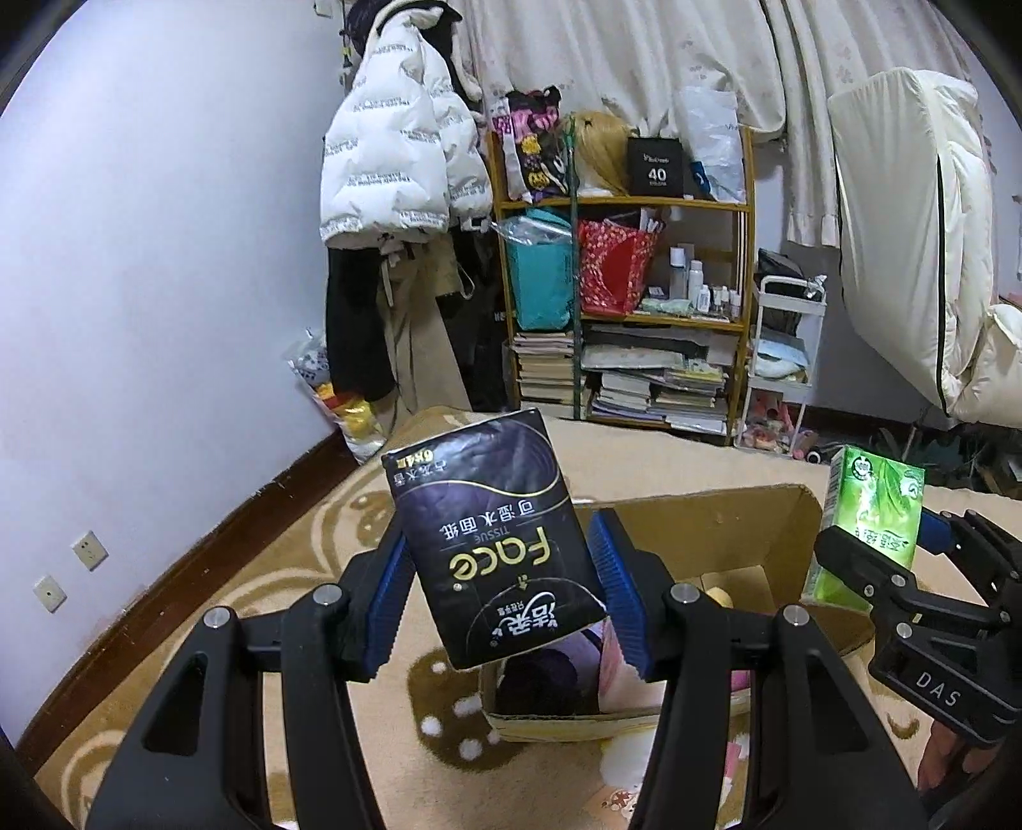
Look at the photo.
If the camera were level and pointing due north, would the cardboard box @ (747, 543) be toward the east or west?
(A) east (B) west
Answer: (A)
If something struck the cardboard box @ (747, 543) on its right as seen in the photo, would the cardboard box @ (747, 543) move toward the middle or the edge of the frame?
(A) the edge (B) the middle
Answer: (B)
